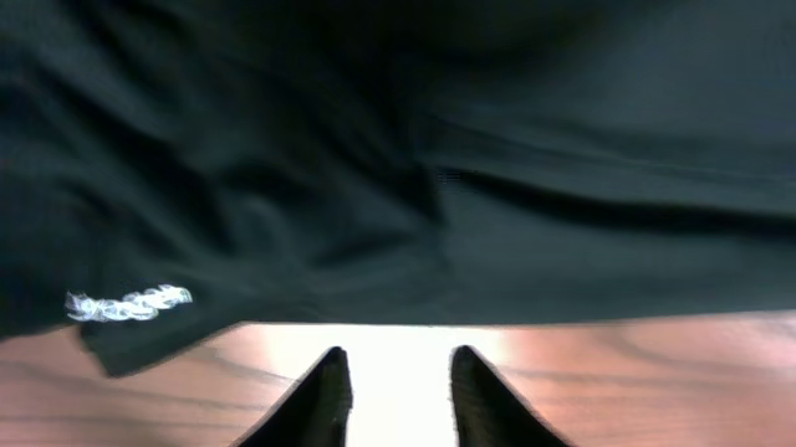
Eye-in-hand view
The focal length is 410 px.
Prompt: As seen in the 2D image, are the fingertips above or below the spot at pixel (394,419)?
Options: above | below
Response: above

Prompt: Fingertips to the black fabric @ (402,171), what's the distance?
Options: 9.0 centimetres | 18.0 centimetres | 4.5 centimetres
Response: 9.0 centimetres

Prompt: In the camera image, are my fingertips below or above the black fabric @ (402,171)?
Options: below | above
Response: below

